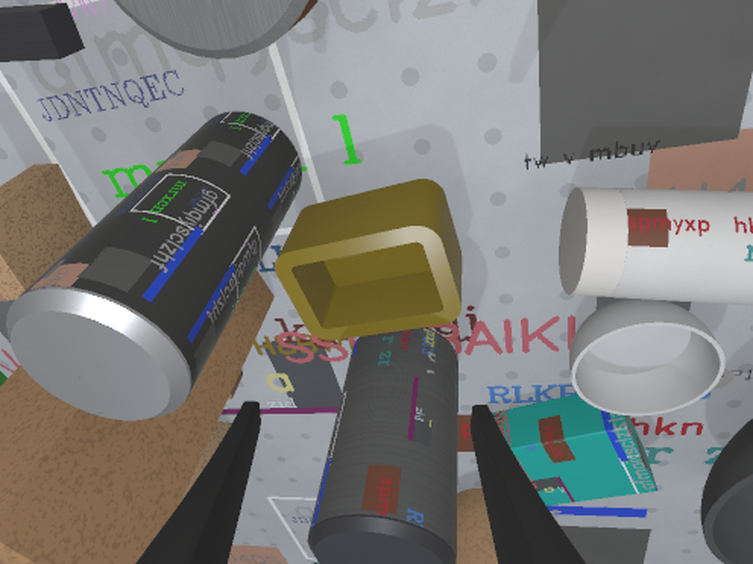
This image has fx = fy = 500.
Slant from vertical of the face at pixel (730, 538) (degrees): 22
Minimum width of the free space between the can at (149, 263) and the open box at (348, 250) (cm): 0.8
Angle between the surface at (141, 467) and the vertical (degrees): 0
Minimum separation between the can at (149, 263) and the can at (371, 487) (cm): 9.1
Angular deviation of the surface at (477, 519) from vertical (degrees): 7
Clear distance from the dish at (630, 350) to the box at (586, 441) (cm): 0.7
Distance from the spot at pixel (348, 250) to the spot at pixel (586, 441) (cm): 18.8
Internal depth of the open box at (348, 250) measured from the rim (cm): 3.3
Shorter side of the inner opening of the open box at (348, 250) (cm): 4.0
